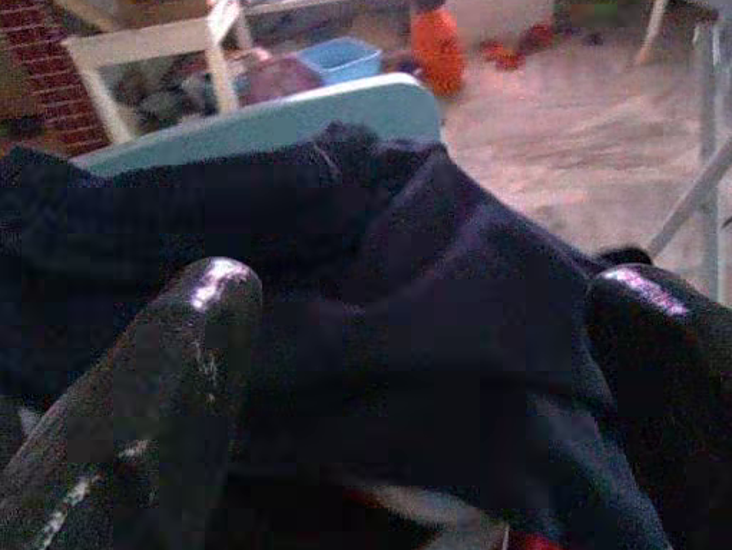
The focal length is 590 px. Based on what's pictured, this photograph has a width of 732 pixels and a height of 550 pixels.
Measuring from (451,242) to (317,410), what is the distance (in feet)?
0.269

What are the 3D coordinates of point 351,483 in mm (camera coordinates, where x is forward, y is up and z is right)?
(191, -67, -4)

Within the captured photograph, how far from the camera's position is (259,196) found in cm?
26.0

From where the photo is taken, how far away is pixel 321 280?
0.248 m

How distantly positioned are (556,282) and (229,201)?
145mm

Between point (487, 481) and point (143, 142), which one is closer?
point (487, 481)

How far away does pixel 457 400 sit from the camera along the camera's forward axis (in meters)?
0.183

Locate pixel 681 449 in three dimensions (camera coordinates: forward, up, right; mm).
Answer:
(73, -22, 40)

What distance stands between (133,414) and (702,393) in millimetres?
64

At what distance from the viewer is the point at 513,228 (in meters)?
0.216

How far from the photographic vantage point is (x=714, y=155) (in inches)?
25.15

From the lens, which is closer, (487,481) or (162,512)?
(162,512)

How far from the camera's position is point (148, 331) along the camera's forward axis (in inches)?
2.91

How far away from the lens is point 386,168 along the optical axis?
29.7 centimetres

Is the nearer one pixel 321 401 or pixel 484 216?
pixel 321 401

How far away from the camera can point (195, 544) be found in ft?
0.242

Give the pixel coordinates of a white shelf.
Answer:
[161, 47]
